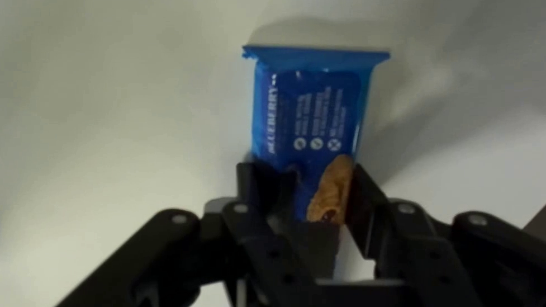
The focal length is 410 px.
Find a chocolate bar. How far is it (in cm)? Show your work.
Pixel: (311, 102)
Edge pixels: (308, 219), (316, 49)
Span in pixels = sqrt((316 - 308)^2 + (219 - 49)^2) = 170 px
Real span: about 6.3 cm
Distance from the camera = focal length * real span / span in pixels = 410 * 6.3 / 170 = 15.2 cm
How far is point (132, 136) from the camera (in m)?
0.16
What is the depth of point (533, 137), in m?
0.16
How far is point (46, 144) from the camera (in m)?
0.17
